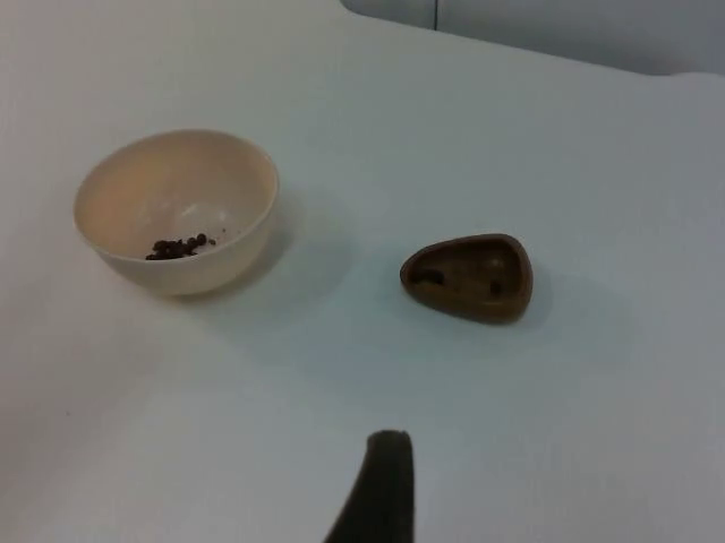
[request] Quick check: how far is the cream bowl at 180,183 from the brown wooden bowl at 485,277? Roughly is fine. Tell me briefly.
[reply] 26cm
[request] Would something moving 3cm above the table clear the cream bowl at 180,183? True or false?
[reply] False
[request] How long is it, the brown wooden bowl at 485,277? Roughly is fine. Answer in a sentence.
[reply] My estimate is 9cm.
